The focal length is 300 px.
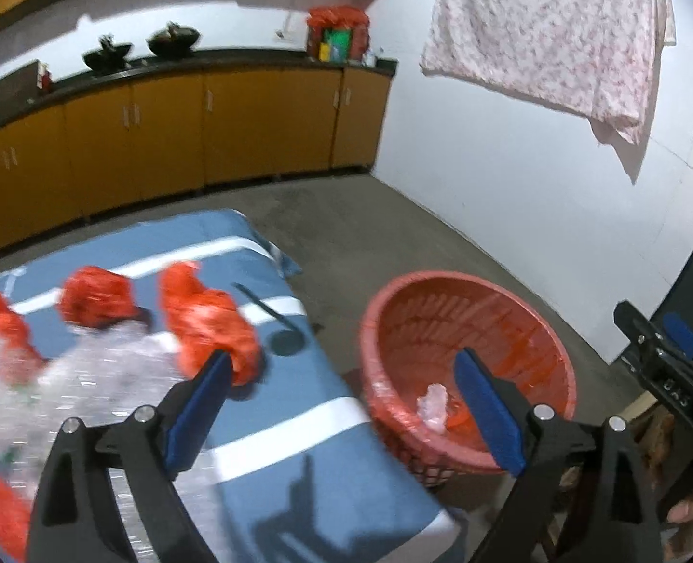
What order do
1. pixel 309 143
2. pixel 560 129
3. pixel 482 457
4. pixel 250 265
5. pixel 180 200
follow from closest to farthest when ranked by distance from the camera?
pixel 482 457, pixel 250 265, pixel 560 129, pixel 180 200, pixel 309 143

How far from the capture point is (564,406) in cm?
24.5

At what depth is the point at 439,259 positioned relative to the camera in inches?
53.17

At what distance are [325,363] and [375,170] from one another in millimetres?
1968

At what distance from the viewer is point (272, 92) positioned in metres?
1.311

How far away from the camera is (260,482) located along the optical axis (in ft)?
0.562

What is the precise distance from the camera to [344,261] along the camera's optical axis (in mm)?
1235

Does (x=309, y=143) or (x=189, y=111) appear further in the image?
(x=309, y=143)

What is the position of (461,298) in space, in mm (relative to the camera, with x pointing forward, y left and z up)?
(414, -170, -26)

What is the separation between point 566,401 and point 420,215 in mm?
1528

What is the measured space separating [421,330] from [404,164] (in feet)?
5.192

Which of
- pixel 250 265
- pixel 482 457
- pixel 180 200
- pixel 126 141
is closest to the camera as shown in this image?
pixel 482 457

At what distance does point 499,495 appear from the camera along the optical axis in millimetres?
555

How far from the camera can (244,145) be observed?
143.8cm

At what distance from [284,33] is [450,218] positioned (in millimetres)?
1711

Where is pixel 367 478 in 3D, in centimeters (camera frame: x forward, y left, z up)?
(18.5, -1.6, -14.7)

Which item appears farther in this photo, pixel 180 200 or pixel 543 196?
pixel 180 200

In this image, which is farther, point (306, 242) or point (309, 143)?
point (309, 143)

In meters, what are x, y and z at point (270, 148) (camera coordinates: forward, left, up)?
(1.531, 0.435, 0.759)

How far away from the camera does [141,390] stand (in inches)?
6.75

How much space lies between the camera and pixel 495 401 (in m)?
0.076

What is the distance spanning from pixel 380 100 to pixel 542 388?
74.69 inches

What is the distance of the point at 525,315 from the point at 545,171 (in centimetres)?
105.5
